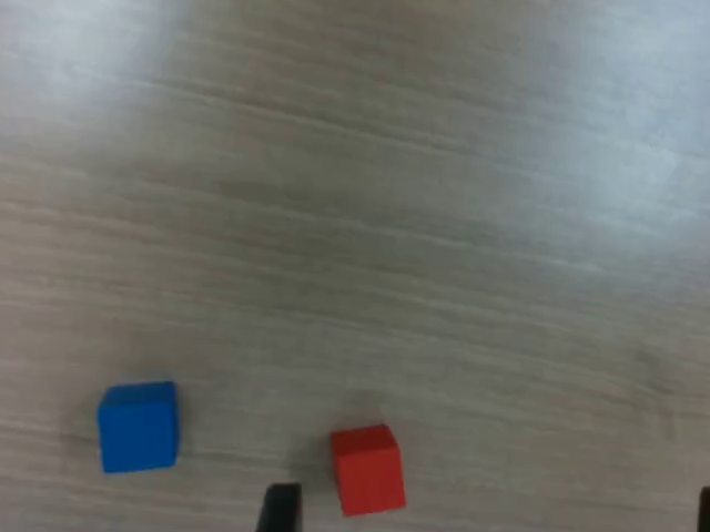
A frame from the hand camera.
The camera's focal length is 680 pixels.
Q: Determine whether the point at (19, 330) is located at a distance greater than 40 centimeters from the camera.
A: Nope.
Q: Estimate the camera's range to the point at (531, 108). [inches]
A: Close to 11.1 inches.
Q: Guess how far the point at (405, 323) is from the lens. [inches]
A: 11.3 inches or so.
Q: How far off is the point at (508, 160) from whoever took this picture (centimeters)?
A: Roughly 28.4 centimeters.
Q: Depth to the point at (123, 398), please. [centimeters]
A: 25.5 centimeters or so.
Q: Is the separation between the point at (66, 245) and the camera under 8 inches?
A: Nope.
